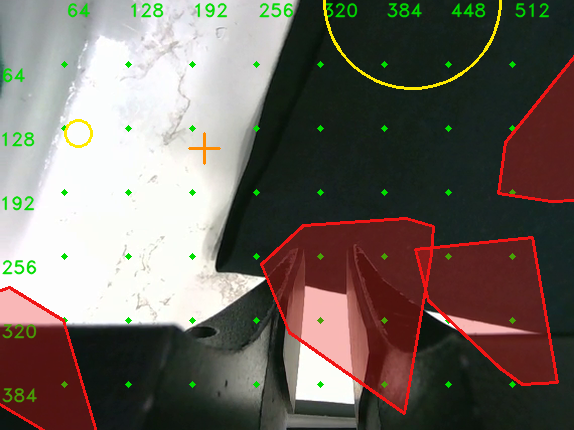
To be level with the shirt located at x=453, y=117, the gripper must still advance 3.1 inches.
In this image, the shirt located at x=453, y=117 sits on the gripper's right.
